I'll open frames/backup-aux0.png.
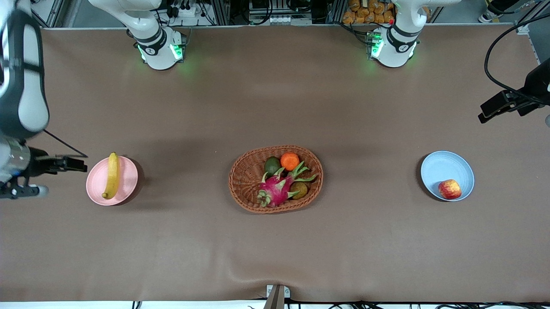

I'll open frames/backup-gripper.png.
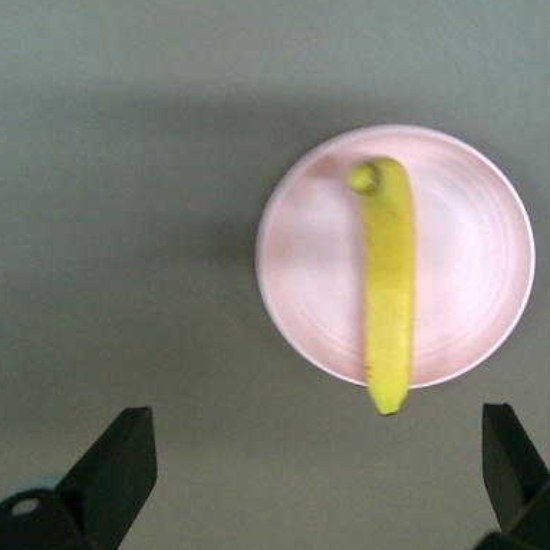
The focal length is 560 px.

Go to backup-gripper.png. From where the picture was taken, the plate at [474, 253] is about 40.6 cm away.
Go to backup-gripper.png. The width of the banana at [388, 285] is 3.5 cm.
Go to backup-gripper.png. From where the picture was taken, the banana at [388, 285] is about 37.7 cm away.
